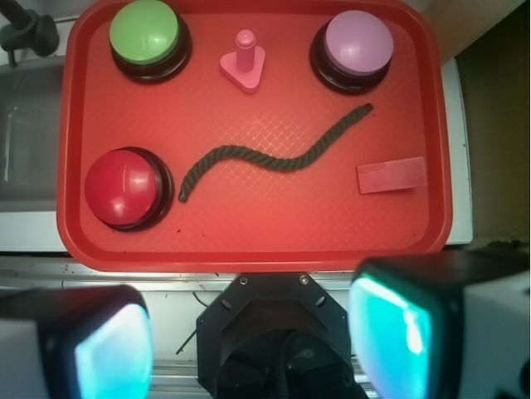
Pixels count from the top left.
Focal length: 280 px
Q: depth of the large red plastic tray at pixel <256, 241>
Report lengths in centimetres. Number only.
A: 28
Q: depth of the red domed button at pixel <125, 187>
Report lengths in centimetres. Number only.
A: 24
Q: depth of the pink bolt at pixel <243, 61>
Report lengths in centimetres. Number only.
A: 27
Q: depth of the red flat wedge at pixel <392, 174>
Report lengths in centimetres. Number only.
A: 28
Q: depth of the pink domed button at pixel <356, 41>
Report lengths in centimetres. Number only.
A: 26
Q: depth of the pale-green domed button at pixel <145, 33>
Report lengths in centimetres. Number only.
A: 26
